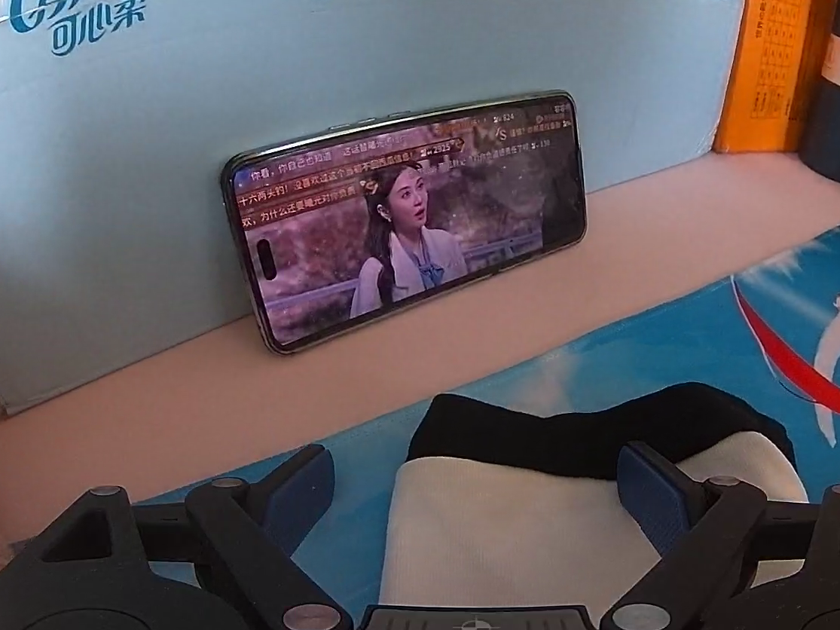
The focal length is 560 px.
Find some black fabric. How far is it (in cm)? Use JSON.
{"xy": [679, 422], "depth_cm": 15.3}
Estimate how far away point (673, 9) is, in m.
0.267
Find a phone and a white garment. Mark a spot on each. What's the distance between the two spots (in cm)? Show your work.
Phone: at (361, 221), depth ≈ 19.2 cm
White garment: at (478, 534), depth ≈ 13.2 cm
Offset in the image plane ≈ 9.6 cm
Depth offset = 19.2 − 13.2 = 6.0 cm
Total distance = √(offset in the image plane² + depth offset²) = √(9.6² + 6.0²) = 11.3 cm
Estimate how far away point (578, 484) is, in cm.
14.6
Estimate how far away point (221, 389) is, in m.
0.173
